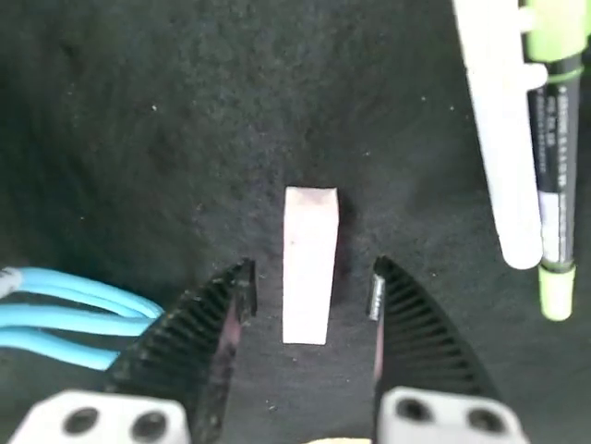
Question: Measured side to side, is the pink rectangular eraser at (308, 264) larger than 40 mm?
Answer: No

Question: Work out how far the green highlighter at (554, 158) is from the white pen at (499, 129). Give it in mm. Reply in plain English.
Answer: 19 mm

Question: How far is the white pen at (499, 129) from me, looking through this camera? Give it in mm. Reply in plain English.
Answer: Roughly 108 mm.

